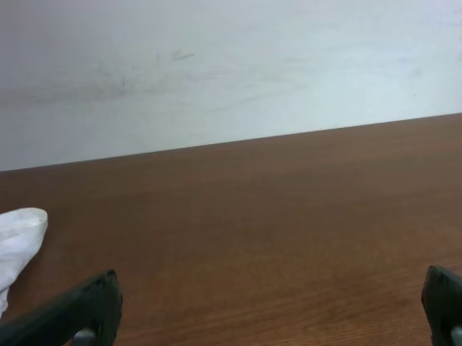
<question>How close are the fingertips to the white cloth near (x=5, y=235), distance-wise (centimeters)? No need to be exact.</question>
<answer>approx. 39 centimeters</answer>
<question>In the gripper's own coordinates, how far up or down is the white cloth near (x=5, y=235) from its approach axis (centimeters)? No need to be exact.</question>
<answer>down 14 centimeters</answer>
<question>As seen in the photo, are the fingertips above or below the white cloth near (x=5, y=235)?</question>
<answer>below</answer>
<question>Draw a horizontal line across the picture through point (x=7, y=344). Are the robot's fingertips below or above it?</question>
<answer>above</answer>
